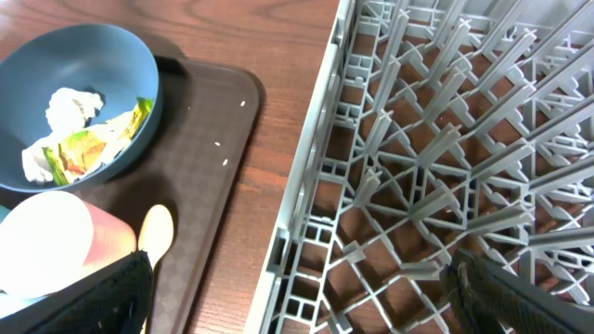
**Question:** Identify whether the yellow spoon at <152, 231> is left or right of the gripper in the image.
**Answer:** It's left for the yellow spoon at <152, 231>.

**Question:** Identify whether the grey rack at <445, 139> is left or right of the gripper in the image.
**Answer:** It's right for the grey rack at <445, 139>.

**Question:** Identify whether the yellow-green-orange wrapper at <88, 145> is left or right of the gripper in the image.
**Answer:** It's left for the yellow-green-orange wrapper at <88, 145>.

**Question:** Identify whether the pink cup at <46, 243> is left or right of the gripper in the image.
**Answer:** It's left for the pink cup at <46, 243>.

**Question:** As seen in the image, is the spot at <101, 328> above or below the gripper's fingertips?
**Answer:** The spot at <101, 328> appears below the gripper's fingertips in the image.

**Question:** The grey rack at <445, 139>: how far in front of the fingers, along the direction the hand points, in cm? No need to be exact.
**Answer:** That'd be 15 cm.

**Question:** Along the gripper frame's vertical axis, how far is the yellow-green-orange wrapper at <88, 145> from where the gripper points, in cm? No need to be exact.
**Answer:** Shift 4 cm down.

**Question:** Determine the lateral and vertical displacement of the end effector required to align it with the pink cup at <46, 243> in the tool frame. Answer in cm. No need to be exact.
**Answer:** The sideways and vertical offset from the gripper's axis to the pink cup at <46, 243> is 18 cm left and 7 cm down.

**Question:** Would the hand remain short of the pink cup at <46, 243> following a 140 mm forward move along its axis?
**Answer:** No.

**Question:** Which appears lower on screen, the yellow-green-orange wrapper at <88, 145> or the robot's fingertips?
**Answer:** The robot's fingertips are lower in the picture.

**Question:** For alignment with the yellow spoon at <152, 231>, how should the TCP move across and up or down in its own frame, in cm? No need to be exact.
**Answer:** The gripper should go 14 cm left and 11 cm down.

